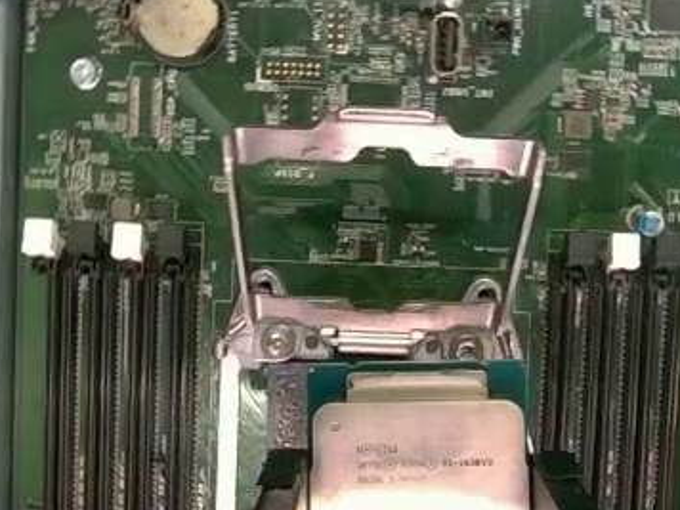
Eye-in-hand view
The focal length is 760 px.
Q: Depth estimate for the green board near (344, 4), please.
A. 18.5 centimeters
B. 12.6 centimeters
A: A
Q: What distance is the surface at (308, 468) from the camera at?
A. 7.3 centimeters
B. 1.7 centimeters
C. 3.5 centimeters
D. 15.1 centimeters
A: D
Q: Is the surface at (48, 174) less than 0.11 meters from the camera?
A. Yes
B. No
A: B
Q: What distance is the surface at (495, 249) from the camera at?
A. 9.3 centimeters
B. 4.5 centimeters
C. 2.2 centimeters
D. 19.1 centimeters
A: D
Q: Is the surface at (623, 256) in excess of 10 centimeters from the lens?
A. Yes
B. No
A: A
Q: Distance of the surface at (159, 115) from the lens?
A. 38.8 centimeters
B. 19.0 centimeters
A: B
